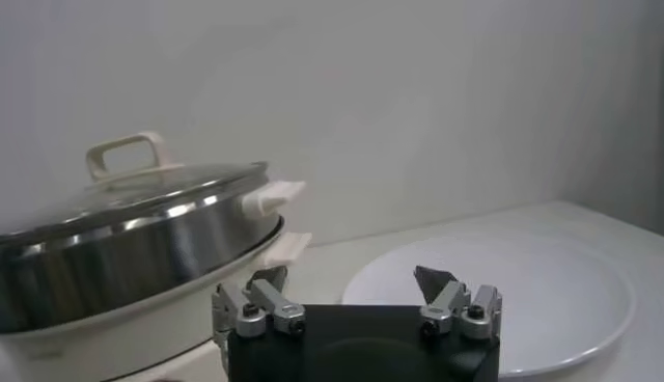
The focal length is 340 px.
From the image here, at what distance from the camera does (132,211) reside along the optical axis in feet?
0.823

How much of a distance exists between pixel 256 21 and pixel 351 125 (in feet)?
0.911

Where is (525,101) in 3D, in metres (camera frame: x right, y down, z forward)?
(0.394, -0.190, 0.702)

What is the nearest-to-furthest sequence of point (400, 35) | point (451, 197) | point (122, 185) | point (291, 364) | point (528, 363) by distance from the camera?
point (291, 364)
point (528, 363)
point (122, 185)
point (400, 35)
point (451, 197)

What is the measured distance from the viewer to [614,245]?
1.631ft

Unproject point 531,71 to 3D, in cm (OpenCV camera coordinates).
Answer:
(40.0, -24.8, 68.9)

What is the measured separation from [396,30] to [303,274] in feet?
1.669

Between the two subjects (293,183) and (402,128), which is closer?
(293,183)

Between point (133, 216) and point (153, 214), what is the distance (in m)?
0.013

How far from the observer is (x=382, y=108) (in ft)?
2.302

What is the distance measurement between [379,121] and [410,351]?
61.5 cm

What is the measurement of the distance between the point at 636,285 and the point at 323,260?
0.474 m

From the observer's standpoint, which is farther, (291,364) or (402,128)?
(402,128)

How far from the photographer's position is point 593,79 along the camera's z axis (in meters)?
0.692

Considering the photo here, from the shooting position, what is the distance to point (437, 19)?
26.29 inches

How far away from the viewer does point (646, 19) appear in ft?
2.180

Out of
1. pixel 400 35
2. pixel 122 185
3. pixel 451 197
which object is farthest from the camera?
pixel 451 197

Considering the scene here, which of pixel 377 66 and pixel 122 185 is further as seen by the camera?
pixel 377 66

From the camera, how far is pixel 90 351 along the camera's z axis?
0.847ft

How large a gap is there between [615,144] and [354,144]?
0.561 metres

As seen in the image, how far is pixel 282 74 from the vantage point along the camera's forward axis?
692mm

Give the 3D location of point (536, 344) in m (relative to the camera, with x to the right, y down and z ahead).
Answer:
(0.192, 0.145, 0.322)

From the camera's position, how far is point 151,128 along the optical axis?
735 mm
